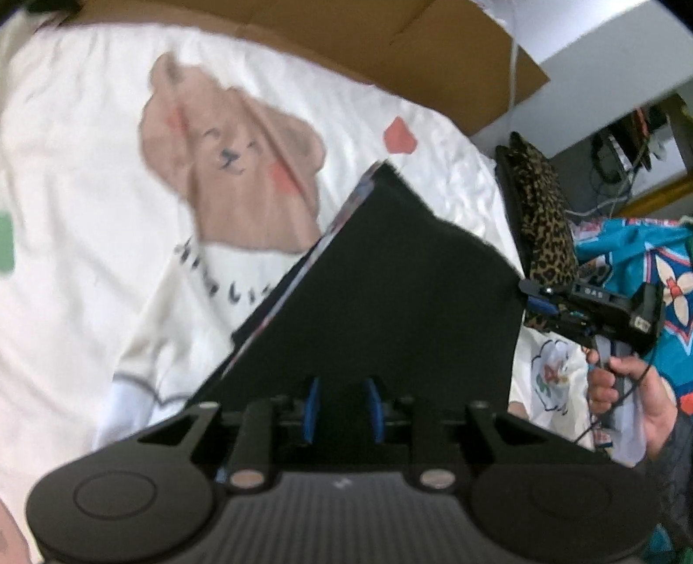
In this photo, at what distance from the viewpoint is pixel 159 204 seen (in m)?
0.185

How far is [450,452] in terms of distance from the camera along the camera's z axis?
0.065 metres

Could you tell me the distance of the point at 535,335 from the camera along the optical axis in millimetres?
406

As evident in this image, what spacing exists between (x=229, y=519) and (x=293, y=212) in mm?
228

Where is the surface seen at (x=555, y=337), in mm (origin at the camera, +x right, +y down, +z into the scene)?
(336, 82, 437)

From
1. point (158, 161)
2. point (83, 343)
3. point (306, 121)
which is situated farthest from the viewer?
point (306, 121)

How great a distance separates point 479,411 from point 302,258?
0.568 feet

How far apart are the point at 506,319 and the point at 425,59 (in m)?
0.395

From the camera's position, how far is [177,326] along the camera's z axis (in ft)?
0.525

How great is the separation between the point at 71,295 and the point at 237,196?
0.448 feet

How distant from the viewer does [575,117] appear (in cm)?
45.9

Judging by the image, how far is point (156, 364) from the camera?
0.149 meters

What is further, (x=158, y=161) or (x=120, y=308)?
(x=158, y=161)

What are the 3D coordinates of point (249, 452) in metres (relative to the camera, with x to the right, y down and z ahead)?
(-0.023, 0.039, 0.066)

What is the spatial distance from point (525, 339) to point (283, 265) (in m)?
0.343

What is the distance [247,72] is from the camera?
277mm

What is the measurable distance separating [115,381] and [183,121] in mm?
197

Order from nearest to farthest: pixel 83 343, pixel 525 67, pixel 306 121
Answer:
pixel 83 343
pixel 306 121
pixel 525 67

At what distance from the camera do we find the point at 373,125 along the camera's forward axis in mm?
361

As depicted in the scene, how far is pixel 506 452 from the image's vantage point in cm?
6.3

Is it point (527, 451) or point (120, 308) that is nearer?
point (527, 451)

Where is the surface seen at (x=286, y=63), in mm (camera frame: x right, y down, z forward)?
(-70, -264, 321)

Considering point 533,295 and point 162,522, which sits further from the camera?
point 533,295
